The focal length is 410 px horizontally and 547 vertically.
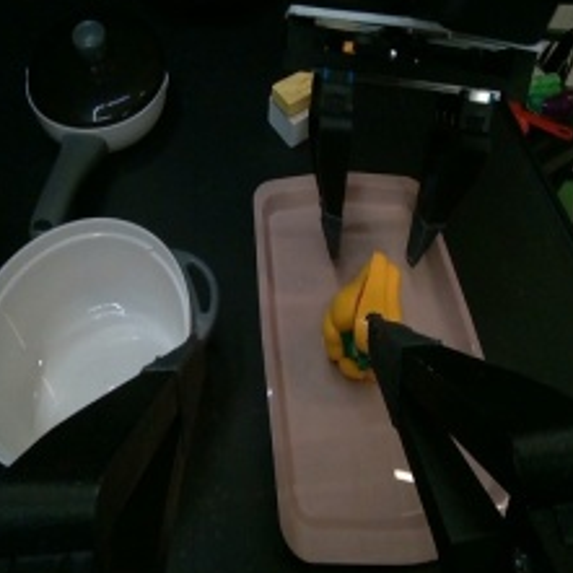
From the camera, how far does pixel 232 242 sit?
0.968 feet

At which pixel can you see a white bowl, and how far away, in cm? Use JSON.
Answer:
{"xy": [76, 335], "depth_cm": 23.5}

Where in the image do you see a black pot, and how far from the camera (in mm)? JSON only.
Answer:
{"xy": [92, 89], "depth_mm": 291}

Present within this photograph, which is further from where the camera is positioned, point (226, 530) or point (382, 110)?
point (382, 110)

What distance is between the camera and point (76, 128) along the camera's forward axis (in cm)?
28.3

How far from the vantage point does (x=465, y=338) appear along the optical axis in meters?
0.287

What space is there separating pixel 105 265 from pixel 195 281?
0.054 meters

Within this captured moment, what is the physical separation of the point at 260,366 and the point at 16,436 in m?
0.131

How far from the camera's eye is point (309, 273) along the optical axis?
0.292 m

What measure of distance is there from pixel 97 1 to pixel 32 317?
1.026 ft

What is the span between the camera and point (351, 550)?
0.209m

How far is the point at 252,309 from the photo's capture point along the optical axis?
27.3cm

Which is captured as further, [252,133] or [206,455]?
[252,133]

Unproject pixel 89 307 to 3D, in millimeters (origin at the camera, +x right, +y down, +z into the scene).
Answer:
(-117, 9, 238)

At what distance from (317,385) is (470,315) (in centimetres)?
13.0

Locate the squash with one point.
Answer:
(361, 304)

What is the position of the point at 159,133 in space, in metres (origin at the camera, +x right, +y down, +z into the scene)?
(-0.106, -0.096, 0.336)

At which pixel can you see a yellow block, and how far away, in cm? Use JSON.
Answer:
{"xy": [291, 107], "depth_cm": 33.1}

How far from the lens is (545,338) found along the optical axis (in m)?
0.301

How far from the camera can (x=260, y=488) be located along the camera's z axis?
0.224 m
